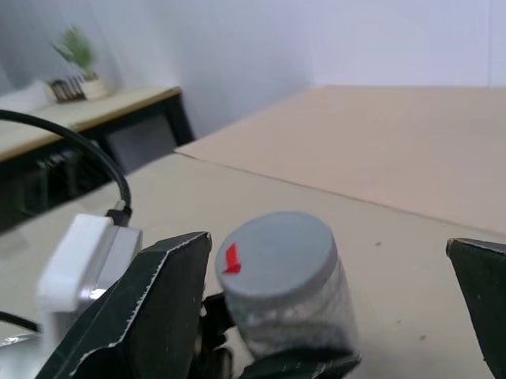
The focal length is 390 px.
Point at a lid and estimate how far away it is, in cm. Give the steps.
Location: (278, 251)
Edges: (217, 257), (336, 257)
Apparent span = 336 - 217 = 119 px
Actual span: about 5.6 cm
Depth = focal length * actual span / apparent span = 390 * 5.6 / 119 = 18.4 cm
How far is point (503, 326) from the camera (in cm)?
7.9
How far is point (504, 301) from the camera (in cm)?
7.8
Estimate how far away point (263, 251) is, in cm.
17.8
